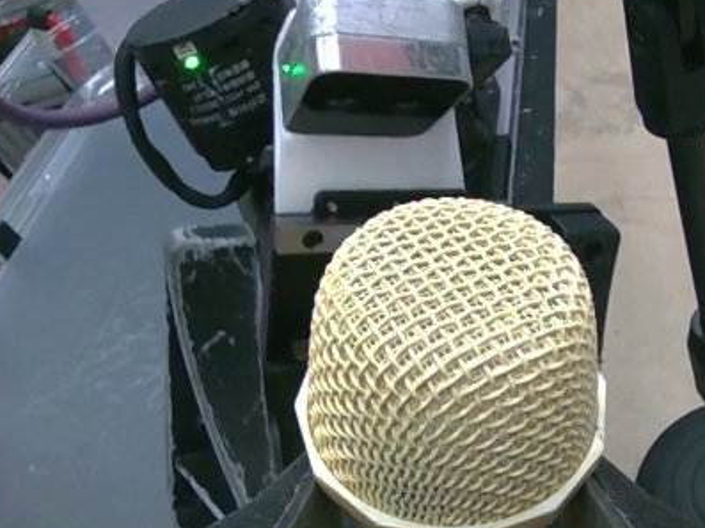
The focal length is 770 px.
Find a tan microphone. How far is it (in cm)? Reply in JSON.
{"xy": [450, 402], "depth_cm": 9.8}
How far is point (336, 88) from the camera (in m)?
0.188
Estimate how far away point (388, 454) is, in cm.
10.3
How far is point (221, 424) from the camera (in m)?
0.196
